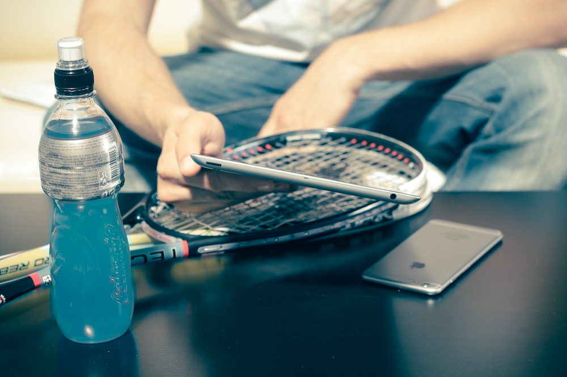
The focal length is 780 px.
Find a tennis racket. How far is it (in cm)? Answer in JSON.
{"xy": [298, 202], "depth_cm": 87.5}
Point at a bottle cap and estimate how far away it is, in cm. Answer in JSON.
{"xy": [72, 68], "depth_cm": 56.4}
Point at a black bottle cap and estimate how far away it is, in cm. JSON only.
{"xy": [74, 82], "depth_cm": 56.6}
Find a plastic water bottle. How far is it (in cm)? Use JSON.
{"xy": [84, 207], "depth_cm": 60.7}
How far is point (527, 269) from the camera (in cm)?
74.9
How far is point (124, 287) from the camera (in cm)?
62.8
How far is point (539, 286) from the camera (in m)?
0.718
